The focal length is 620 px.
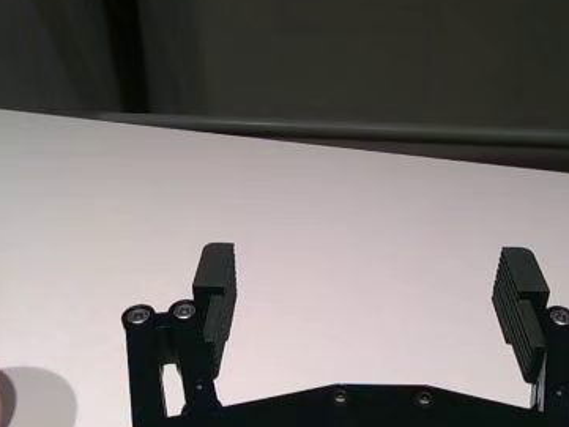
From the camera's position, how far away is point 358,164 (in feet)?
1.473

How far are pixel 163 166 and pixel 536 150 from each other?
524 millimetres

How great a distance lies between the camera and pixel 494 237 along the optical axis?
1.209ft

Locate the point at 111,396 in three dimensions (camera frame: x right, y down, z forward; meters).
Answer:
(-0.076, 0.080, 0.283)

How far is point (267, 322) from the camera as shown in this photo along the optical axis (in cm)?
31.7

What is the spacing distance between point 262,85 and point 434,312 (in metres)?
0.692

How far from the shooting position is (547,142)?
75.2 cm

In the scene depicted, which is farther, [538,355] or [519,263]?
[519,263]

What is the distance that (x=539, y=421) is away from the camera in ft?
0.361

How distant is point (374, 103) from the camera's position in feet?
3.068

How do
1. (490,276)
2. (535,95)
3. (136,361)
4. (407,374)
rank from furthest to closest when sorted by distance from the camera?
(535,95)
(490,276)
(407,374)
(136,361)

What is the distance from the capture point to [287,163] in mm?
456

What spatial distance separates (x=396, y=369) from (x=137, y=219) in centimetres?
19.6

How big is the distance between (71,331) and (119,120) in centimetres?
54.3

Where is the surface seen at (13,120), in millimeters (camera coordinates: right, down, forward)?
(-230, -79, 538)

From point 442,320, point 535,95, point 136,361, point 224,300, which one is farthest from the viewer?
point 535,95

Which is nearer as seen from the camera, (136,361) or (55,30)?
(136,361)

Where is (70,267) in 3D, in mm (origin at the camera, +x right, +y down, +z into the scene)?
(-121, 30, 362)

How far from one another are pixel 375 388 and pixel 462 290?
0.227 m

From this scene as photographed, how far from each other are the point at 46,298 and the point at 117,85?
0.735 metres

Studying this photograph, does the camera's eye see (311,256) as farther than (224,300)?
Yes

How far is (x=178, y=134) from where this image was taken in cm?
50.4

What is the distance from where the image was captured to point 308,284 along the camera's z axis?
0.340 m
